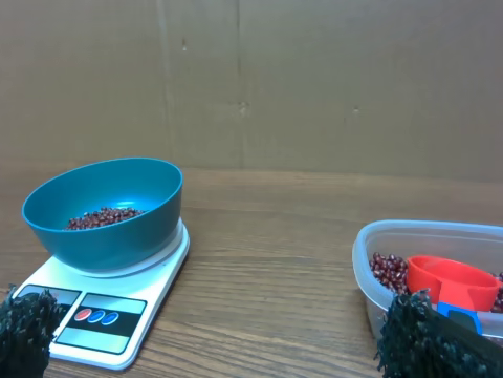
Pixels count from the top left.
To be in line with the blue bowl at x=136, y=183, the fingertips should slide 116 millimeters to the left.
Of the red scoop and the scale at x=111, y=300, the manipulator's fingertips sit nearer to the red scoop.
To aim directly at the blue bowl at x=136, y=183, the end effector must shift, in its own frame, down.
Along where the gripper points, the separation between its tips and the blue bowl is 335 millimeters.
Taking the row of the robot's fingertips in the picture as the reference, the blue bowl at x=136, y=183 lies above it.
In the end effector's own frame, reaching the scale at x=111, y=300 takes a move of 110 millimeters to the left, 165 millimeters down and 180 millimeters forward.
